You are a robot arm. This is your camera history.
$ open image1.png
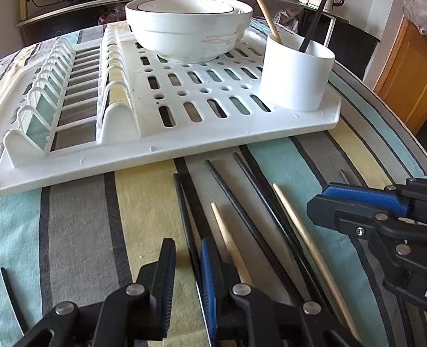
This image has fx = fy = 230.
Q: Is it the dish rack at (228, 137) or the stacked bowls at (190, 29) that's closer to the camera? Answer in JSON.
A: {"result": "dish rack"}
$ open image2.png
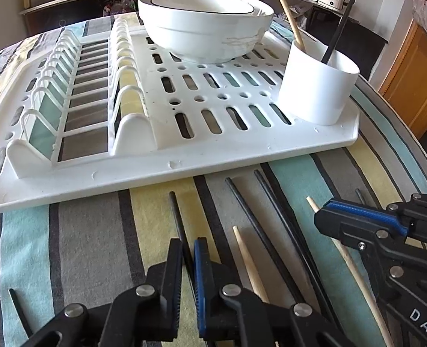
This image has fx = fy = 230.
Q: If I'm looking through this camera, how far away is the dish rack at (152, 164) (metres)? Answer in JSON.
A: {"result_m": 0.145}
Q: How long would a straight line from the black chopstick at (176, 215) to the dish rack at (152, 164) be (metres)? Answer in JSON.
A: {"result_m": 0.036}
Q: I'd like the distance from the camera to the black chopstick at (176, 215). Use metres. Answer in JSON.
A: {"result_m": 0.139}
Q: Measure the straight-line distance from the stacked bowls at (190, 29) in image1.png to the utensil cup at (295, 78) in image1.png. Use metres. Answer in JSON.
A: {"result_m": 0.111}
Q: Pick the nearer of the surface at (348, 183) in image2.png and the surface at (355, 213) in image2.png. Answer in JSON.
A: {"result": "surface at (355, 213) in image2.png"}
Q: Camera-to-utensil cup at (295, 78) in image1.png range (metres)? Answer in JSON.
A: {"result_m": 0.184}
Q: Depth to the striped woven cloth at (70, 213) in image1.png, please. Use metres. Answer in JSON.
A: {"result_m": 0.128}
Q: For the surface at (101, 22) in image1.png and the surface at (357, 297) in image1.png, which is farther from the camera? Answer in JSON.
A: {"result": "surface at (101, 22) in image1.png"}
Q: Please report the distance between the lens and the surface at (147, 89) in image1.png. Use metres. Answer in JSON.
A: {"result_m": 0.214}
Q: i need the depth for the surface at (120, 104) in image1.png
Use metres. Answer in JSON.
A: {"result_m": 0.141}
